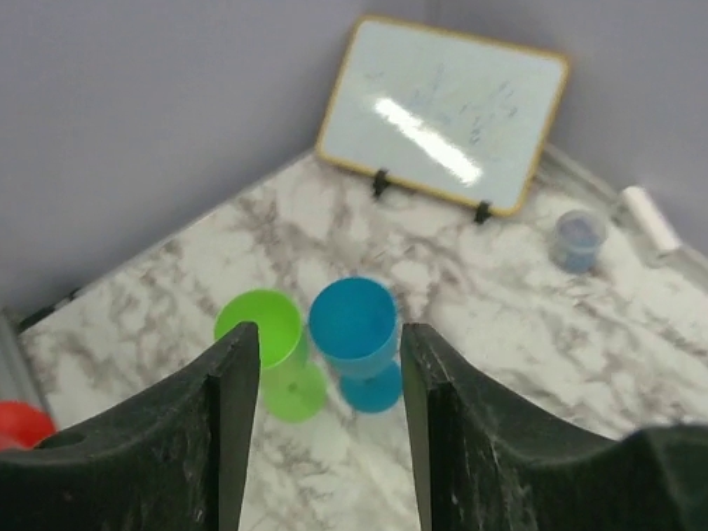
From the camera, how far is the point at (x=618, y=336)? 0.632 m
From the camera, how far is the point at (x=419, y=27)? 0.750 m
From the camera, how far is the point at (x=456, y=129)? 0.731 m
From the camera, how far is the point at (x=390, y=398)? 0.614 m
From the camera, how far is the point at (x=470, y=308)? 0.671 m
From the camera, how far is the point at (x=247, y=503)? 0.579 m
